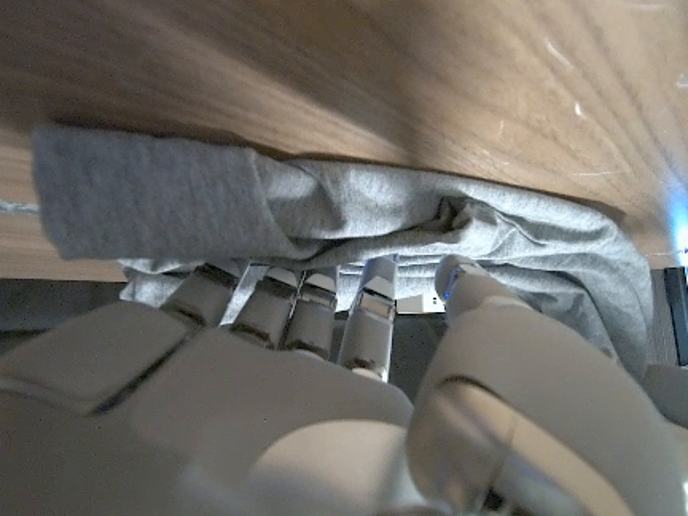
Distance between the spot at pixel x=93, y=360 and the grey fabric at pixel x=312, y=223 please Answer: They're about 7.4 cm apart.
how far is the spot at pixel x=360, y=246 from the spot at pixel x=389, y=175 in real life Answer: About 2.6 cm.
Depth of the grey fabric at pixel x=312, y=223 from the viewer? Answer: I'd estimate 12.1 cm.
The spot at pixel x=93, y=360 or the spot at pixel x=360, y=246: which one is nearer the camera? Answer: Going with the spot at pixel x=93, y=360.
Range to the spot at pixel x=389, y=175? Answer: The camera is 12.5 cm from the spot at pixel x=389, y=175.
